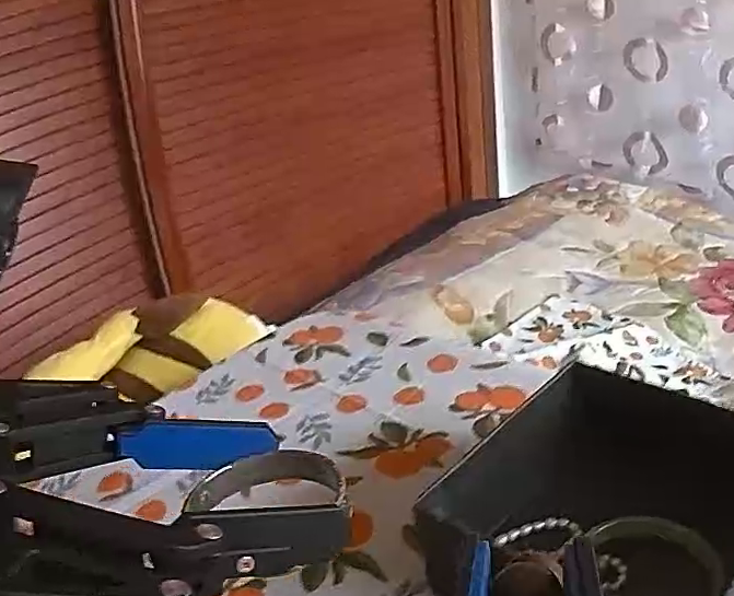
| depth reading for the surface at (43, 270) | 884 millimeters. |
| depth reading for the surface at (561, 510) | 311 millimeters. |
| depth of the surface at (579, 138) | 2221 millimeters. |
